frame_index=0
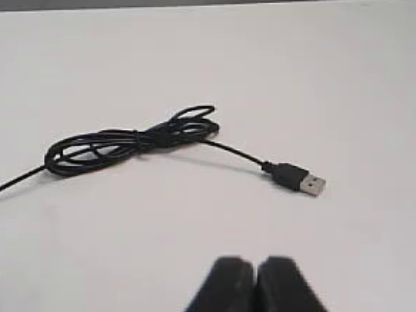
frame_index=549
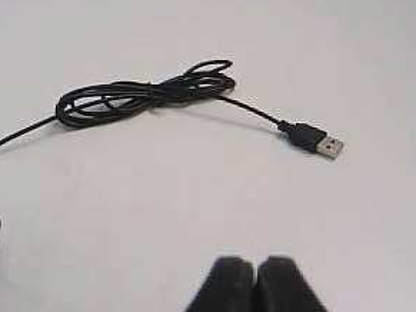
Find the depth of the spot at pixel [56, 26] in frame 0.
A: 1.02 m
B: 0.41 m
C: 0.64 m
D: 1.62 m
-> C
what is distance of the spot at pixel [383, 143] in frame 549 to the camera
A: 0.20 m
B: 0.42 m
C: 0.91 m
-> B
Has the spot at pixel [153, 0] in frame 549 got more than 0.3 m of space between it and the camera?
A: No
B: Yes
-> B
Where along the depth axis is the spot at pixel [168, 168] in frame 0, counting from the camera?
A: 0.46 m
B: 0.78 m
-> A
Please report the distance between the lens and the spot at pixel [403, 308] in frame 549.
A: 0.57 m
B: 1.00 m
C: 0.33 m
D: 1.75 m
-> C
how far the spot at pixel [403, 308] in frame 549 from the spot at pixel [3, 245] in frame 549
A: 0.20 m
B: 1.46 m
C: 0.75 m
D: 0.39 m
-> A
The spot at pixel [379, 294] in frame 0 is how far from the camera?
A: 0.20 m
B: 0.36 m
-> B
